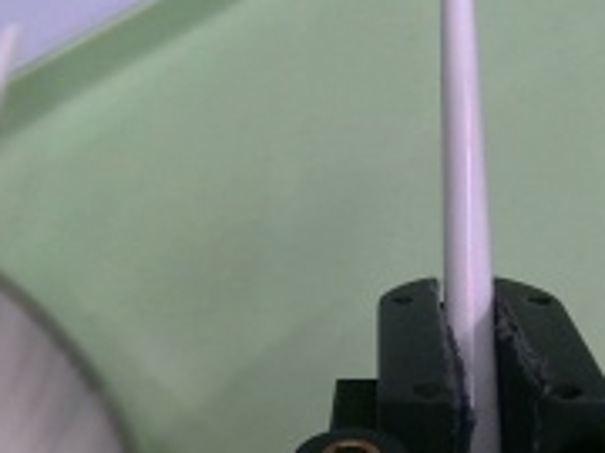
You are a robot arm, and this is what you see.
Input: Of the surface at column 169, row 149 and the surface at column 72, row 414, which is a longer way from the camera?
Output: surface at column 169, row 149
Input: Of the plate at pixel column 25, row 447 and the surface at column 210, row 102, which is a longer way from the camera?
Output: surface at column 210, row 102
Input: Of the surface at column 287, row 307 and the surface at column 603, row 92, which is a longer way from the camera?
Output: surface at column 603, row 92
